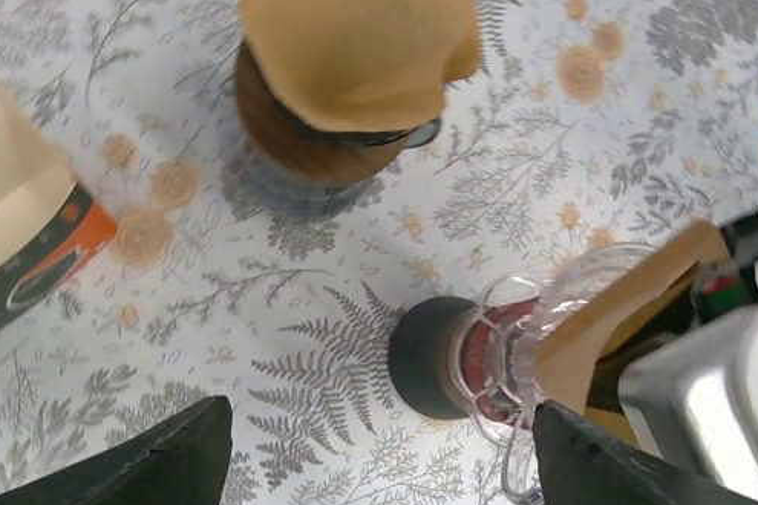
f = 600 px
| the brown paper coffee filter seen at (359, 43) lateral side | left |
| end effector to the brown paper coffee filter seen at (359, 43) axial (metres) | 0.221 |
